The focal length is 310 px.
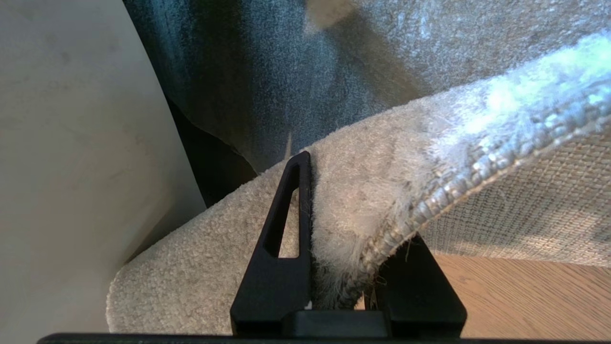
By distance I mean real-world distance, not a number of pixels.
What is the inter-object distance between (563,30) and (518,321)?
12.60 inches

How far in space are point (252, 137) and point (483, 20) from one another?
35.3cm

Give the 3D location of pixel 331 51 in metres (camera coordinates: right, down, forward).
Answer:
(0.019, -0.110, 0.273)

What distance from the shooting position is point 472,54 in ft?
0.665

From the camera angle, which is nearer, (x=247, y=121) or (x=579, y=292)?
(x=579, y=292)

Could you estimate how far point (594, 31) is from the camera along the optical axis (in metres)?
0.159

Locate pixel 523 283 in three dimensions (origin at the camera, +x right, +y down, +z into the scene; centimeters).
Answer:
(20.5, 10.5, 28.9)

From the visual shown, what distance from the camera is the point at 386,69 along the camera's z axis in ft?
0.820

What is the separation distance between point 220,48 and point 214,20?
3.7 centimetres

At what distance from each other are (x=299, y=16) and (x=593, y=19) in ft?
0.664

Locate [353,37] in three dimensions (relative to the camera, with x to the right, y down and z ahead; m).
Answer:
(0.036, -0.113, 0.250)

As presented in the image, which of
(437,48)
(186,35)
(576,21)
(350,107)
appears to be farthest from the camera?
(186,35)

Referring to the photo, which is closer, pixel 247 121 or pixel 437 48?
pixel 437 48

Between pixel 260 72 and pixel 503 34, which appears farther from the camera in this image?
pixel 260 72

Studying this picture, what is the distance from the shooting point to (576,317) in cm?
27.7

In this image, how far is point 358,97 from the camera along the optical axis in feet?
0.945

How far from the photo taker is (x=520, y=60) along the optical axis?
0.616ft

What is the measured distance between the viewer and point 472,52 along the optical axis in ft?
0.662

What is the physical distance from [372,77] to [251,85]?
184mm

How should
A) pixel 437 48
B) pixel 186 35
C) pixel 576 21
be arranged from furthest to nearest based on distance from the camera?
pixel 186 35
pixel 437 48
pixel 576 21

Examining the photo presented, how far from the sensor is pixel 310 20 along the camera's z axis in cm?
26.6

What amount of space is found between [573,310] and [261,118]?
0.399 metres

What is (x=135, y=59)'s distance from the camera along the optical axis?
5.70 inches
